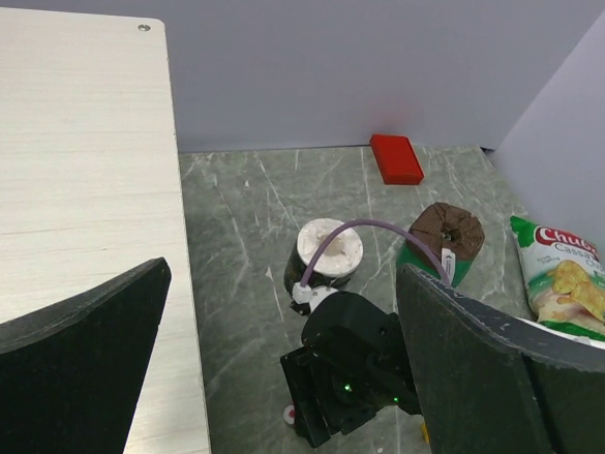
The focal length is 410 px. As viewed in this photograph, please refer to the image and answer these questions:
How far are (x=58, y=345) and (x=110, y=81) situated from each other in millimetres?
315

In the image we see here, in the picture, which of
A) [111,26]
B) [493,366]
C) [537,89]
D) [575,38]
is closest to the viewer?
[493,366]

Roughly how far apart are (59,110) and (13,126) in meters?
0.034

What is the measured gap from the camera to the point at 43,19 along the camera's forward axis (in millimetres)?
370

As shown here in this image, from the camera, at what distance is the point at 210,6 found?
594 millimetres

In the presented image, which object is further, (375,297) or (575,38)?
(575,38)

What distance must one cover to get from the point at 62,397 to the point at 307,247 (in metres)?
0.497

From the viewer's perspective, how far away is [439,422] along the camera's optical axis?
0.104m

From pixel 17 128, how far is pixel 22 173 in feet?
0.150

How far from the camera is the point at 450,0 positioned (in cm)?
67.7

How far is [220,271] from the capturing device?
64.4cm

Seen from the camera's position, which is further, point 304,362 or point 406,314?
point 304,362

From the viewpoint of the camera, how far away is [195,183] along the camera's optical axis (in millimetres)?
742

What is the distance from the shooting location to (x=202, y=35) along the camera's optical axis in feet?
2.056

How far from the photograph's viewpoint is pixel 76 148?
285 millimetres

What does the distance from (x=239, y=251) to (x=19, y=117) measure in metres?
0.414

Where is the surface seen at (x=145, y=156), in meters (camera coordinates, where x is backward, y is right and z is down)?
(-0.293, -0.115, -0.051)

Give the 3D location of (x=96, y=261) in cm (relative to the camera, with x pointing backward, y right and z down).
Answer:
(-23.7, -12.2, 2.0)

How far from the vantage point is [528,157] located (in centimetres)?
93.9

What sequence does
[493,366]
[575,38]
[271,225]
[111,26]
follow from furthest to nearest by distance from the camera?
[575,38]
[271,225]
[111,26]
[493,366]

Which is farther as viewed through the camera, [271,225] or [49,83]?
[271,225]

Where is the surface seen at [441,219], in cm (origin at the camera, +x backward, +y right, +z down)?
(-65.6, 22.3, -1.2)

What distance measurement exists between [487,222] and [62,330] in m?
0.878
